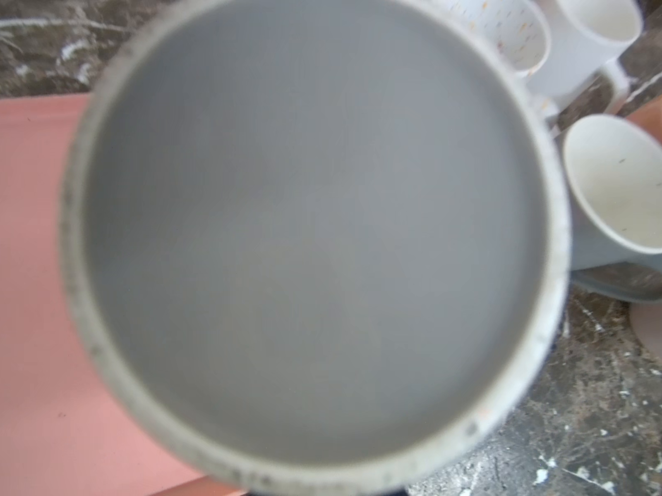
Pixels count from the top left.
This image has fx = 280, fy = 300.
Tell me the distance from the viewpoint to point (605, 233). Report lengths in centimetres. Approx. 14.8 centimetres.
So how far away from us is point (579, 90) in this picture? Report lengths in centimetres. Approx. 25.0 centimetres.
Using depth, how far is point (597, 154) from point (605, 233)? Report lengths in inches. Approx. 2.9 inches.
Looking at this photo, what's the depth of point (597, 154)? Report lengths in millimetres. Approx. 188 millimetres.
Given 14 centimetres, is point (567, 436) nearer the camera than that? No.
